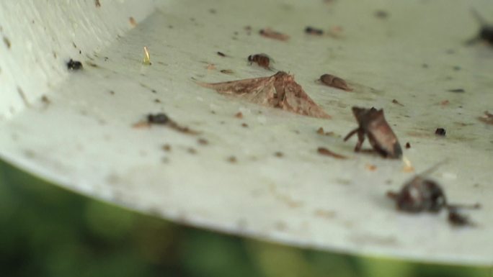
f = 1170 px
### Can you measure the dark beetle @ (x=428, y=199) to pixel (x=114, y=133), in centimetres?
4.2 cm

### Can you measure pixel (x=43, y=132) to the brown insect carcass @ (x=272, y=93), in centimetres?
4.1 cm

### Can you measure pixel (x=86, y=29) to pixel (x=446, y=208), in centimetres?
7.0 cm

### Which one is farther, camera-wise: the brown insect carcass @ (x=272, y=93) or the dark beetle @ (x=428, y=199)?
the brown insect carcass

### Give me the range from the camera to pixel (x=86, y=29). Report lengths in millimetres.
189 mm

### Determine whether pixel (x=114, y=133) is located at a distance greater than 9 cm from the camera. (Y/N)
Y

